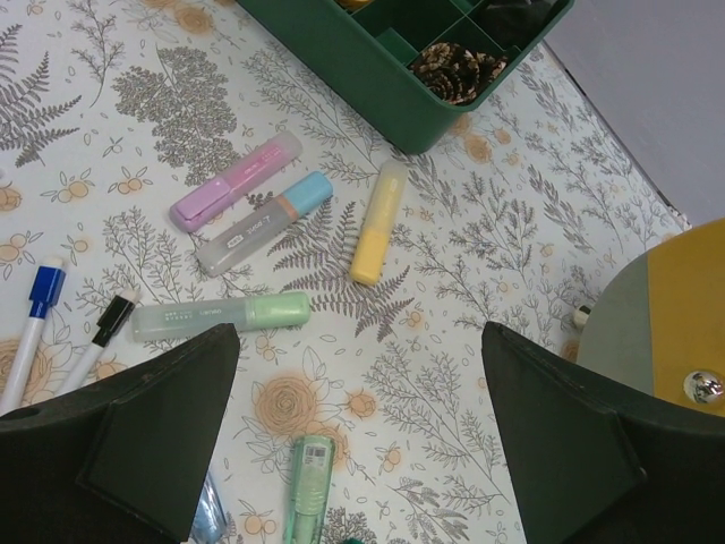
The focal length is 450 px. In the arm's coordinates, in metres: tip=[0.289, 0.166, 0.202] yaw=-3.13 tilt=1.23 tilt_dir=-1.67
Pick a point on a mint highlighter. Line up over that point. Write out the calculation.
Mint highlighter: at (313, 450)
Where the gripper would land: (280, 388)
Offset right in the picture: about 0.023 m
Offset up in the picture: about -0.041 m
Picture right, in the arm's axes = (cos(yaw), sin(yaw)) = (cos(-3.13), sin(-3.13)) = (-1.000, -0.012)
Picture up, in the arm's axes = (-sin(yaw), cos(yaw)) = (0.012, -1.000)
Move = offset right * picture right + offset up * picture up = 0.023 * (-1.000, -0.012) + (-0.041) * (0.012, -1.000) = (-0.023, 0.041) m
New position = tip + move = (0.289, 0.166) + (-0.023, 0.041) = (0.266, 0.207) m
Distance to move = sqrt((-0.023)^2 + 0.041^2) = 0.047 m
Lined up before moving (within 0.02 m)? 0.047 >= 0.02, so no
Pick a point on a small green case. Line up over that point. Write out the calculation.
Small green case: at (360, 51)
Where the gripper would land: (280, 388)
Offset right in the picture: about 0.034 m
Offset up in the picture: about 0.248 m
Picture right, in the arm's axes = (cos(yaw), sin(yaw)) = (cos(-3.13), sin(-3.13)) = (-1.000, -0.012)
Picture up, in the arm's axes = (-sin(yaw), cos(yaw)) = (0.012, -1.000)
Move = offset right * picture right + offset up * picture up = 0.034 * (-1.000, -0.012) + 0.248 * (0.012, -1.000) = (-0.031, -0.248) m
New position = tip + move = (0.289, 0.166) + (-0.031, -0.248) = (0.258, -0.082) m
Distance to move = sqrt((-0.031)^2 + (-0.248)^2) = 0.250 m
Lined up before moving (within 0.02 m)? 0.250 >= 0.02, so no
